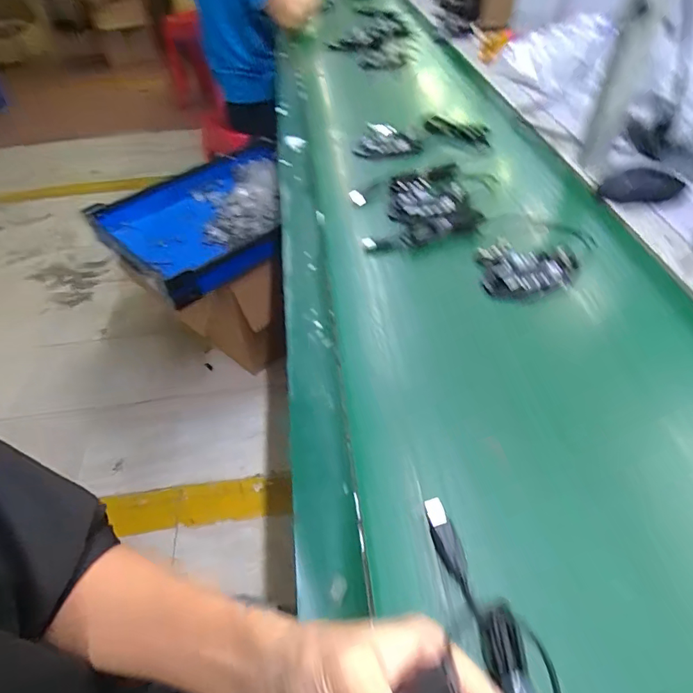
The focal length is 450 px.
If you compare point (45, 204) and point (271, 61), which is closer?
point (271, 61)

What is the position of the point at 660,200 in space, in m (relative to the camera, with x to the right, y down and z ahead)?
(0.425, -0.198, 0.616)

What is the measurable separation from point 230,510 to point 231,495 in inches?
1.43

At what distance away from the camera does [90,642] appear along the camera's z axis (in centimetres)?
29.6

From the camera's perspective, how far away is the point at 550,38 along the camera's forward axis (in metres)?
0.89

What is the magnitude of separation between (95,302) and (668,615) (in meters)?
1.74

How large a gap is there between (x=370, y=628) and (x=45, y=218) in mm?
2394

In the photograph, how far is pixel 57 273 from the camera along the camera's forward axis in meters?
1.71

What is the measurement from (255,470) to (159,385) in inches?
16.31

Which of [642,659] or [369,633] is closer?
[369,633]

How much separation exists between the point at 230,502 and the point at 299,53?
116.4cm

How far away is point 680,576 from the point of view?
0.46 m

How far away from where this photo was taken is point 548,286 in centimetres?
51.8

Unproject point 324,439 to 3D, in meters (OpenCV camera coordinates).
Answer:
(-0.020, 0.082, 0.404)

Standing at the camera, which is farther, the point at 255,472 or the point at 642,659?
the point at 255,472

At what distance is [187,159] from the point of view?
7.349 feet

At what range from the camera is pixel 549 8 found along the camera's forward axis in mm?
1097

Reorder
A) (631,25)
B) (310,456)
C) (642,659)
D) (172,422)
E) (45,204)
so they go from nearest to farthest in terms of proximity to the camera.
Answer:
(310,456)
(642,659)
(631,25)
(172,422)
(45,204)

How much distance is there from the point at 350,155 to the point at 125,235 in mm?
781

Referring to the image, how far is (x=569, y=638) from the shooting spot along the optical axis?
46.9 cm

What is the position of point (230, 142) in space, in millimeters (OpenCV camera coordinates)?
(-407, -714, 1590)

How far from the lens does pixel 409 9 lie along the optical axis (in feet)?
3.97

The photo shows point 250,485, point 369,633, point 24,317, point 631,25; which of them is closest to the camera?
point 369,633
